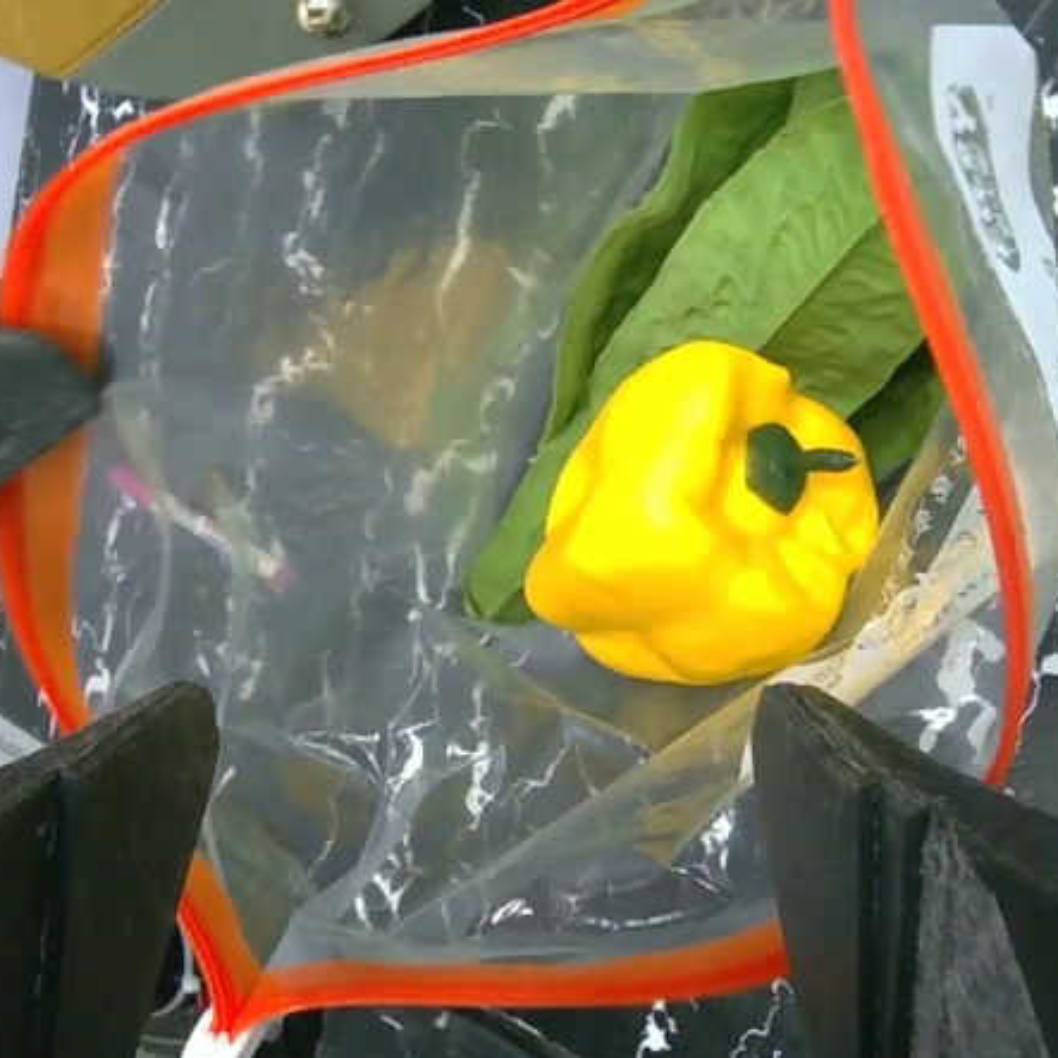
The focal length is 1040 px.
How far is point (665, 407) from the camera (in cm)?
24.9
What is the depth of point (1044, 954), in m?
0.068
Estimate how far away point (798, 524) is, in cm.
24.8
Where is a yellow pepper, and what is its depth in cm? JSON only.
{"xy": [710, 519], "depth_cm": 23.5}
